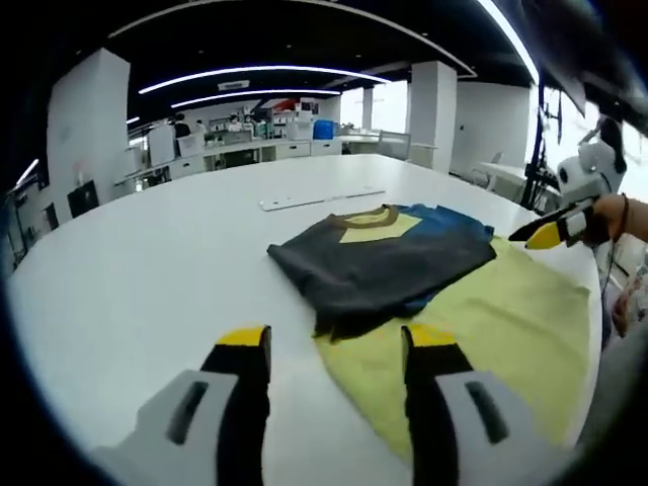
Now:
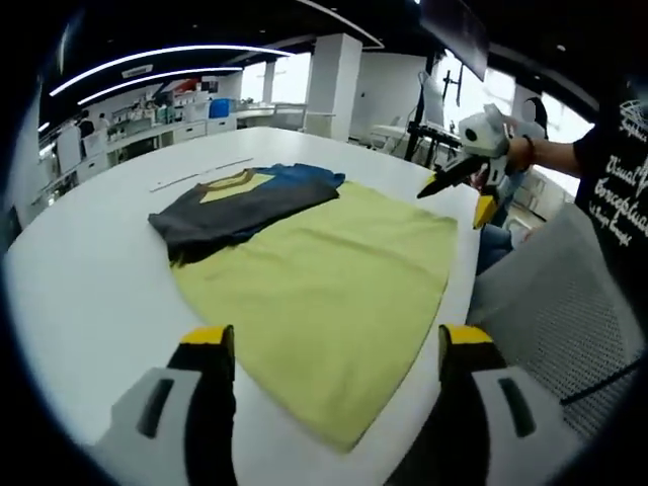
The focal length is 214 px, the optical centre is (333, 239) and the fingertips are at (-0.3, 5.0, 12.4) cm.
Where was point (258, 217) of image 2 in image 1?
[429, 279]
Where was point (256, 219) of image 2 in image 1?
[427, 281]
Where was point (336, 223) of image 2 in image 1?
[504, 292]
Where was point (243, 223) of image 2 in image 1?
[412, 286]
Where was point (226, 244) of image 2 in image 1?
[394, 315]
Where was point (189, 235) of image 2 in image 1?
[348, 299]
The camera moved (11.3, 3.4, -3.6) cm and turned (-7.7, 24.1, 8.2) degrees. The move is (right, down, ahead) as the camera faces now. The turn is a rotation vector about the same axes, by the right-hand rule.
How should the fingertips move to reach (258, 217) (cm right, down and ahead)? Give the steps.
Match in image 1: (429, 279)
Lens distortion: too large to triangulate
Depth by eye: about 28.4 cm
Right of the camera: about -10.4 cm
Down from the camera: about -3.0 cm
From the fingertips = (right, down, depth) - fingertips = (-10.4, -3.0, 28.4) - (-0.3, 5.0, 12.4) = (-10.1, -8.0, 16.0) cm
Between the fingers? no
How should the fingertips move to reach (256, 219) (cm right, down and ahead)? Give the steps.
Match in image 1: (427, 281)
Lens distortion: too large to triangulate
Depth by eye: about 27.8 cm
Right of the camera: about -10.5 cm
Down from the camera: about -2.7 cm
From the fingertips = (right, down, depth) - fingertips = (-10.5, -2.7, 27.8) - (-0.3, 5.0, 12.4) = (-10.2, -7.7, 15.4) cm
Between the fingers? no
